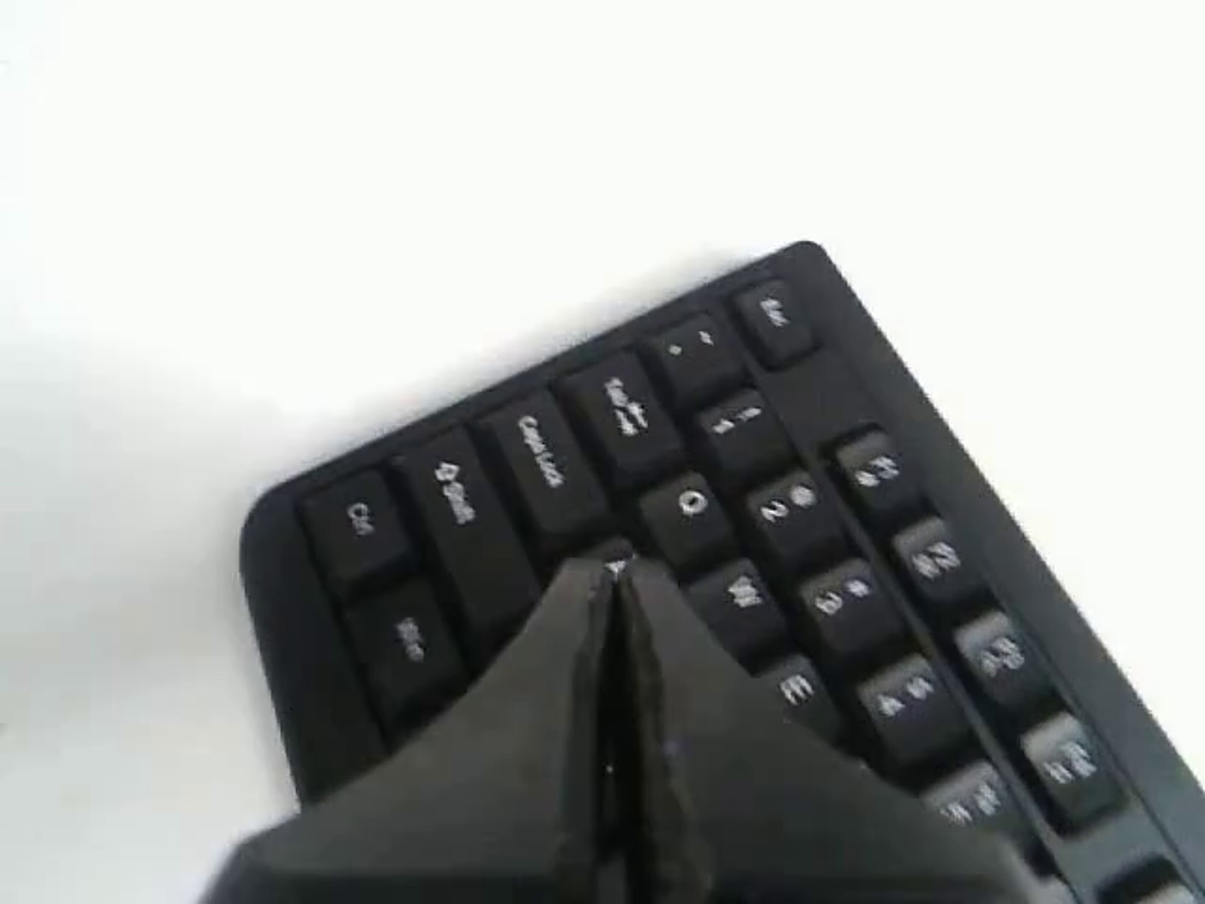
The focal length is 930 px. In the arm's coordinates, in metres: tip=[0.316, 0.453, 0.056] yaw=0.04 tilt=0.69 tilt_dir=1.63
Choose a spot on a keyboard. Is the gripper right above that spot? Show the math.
Keyboard: pixel (742, 437)
Spot straight below the gripper: (606, 696)
Gap right in the picture: about 0.026 m
Gap up in the picture: about 0.048 m
Picture right, in the arm's axes = (cos(yaw), sin(yaw)) = (cos(0.04), sin(0.04)) = (0.999, 0.040)
Picture up, in the arm's axes = (-sin(yaw), cos(yaw)) = (-0.040, 0.999)
Move = gap right * picture right + gap up * picture up = 0.026 * (0.999, 0.040) + 0.048 * (-0.040, 0.999) = (0.024, 0.049) m
Goal = tip + move = (0.316, 0.453) + (0.024, 0.049) = (0.340, 0.502) m
Distance to move = sqrt(0.024^2 + 0.049^2) = 0.055 m
Lined up (within 0.02 m)? 0.055 >= 0.02, so no
